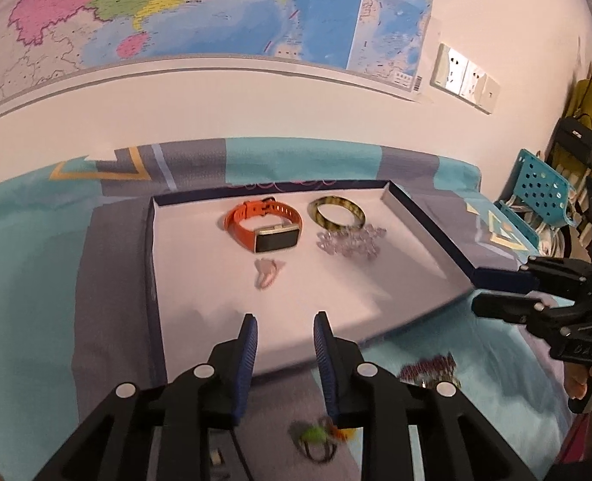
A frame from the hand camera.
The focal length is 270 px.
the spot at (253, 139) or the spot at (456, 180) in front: the spot at (253, 139)
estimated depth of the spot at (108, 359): 5.2 in
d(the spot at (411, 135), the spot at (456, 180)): 7.7 in
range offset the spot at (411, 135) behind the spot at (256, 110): 4.7 in
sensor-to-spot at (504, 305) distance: 5.1 in
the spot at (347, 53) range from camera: 11.5 in
